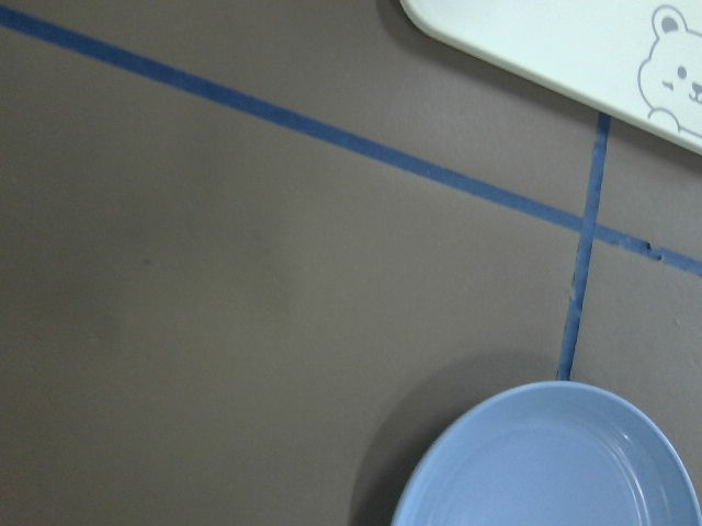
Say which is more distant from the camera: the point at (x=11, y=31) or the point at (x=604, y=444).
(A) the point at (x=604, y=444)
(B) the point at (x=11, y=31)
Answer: A
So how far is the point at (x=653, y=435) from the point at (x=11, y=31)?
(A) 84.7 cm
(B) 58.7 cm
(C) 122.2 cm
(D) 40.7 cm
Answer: D
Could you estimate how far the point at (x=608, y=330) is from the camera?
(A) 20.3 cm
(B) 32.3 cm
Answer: B
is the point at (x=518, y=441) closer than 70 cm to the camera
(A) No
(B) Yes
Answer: B
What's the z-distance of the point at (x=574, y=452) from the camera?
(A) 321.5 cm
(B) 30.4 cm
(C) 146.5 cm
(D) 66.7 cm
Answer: B
